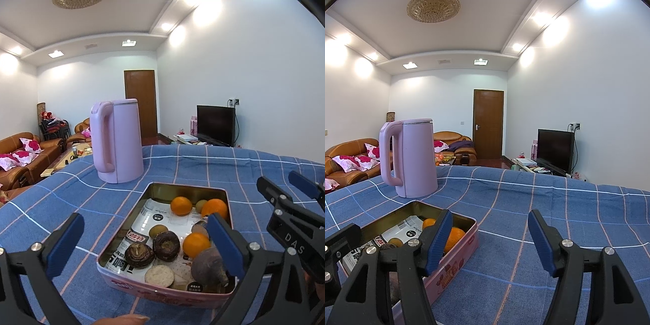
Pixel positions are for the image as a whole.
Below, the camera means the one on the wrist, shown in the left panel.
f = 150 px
Q1. what is distance of the purple-brown root at (207, 269) to the camera
A1. 12.3 cm.

Q2. Which lies at the greater depth: the point at (97, 62) or the point at (119, 189)?
A2. The point at (97, 62).

Q3. How far does the pink tin tray at (164, 291) lie from the point of view of this shot?
A3. 10.2 cm.

